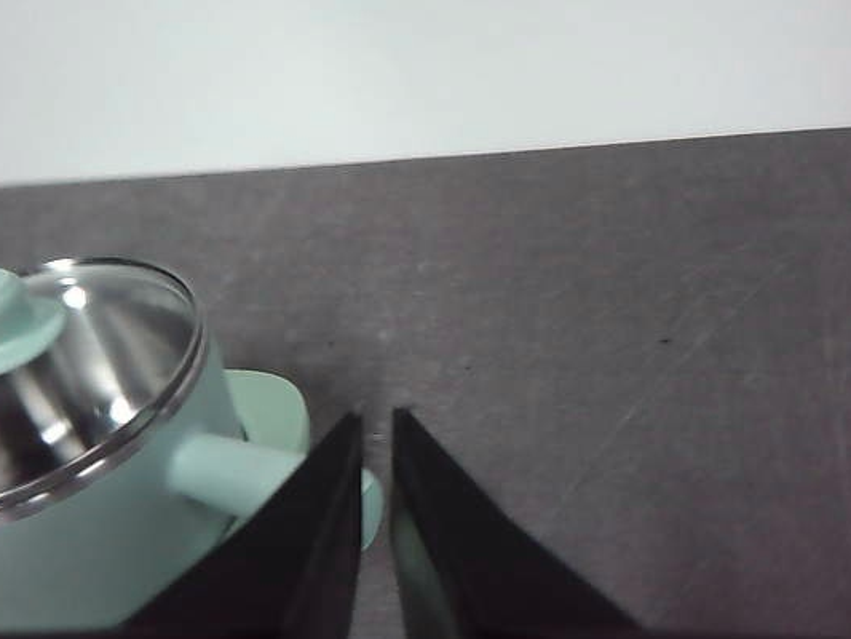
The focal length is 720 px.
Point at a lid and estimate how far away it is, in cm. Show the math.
Location: (18, 392)
Opposite edges: (10, 274), (39, 509)
Size in the image = sqrt((39 - 10)^2 + (509 - 274)^2) = 237 px
Physical size: about 9.3 cm
Depth = focal length * physical size / size in the image = 720 * 9.3 / 237 = 28.3 cm
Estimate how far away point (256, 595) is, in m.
0.071
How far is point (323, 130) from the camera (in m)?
0.756
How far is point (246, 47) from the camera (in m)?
0.723
